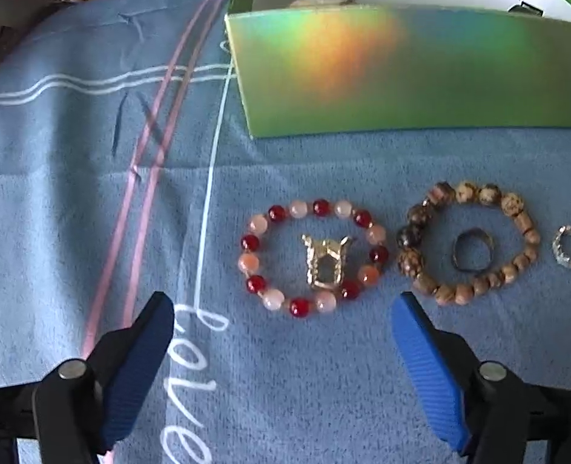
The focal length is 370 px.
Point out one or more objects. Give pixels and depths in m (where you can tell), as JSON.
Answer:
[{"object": "blue bedsheet", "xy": [39, 191], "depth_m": 0.189}, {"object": "open green box", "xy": [451, 76], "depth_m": 0.153}, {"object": "gold ring", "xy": [327, 265]}, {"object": "brown wooden bead bracelet", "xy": [466, 242]}]

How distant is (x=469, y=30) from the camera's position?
0.427 feet

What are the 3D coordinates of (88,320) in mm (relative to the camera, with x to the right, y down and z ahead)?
(-85, 40, 143)

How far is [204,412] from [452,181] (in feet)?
0.490

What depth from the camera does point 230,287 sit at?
150 mm

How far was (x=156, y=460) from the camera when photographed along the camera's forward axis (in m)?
0.113

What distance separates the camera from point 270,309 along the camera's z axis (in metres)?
0.142

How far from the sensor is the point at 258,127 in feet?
0.604

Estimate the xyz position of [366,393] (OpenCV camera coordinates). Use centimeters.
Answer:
(2.9, 5.8, 12.2)

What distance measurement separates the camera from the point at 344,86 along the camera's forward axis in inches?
6.35

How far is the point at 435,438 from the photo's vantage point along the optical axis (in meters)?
0.110

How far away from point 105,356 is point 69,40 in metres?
0.372

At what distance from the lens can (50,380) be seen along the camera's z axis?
0.065 m

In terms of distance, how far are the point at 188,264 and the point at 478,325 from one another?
0.123m

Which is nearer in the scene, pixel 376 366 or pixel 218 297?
pixel 376 366

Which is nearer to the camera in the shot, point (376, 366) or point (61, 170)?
point (376, 366)

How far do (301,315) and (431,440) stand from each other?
6.8 centimetres

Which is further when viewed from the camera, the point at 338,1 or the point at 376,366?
the point at 338,1
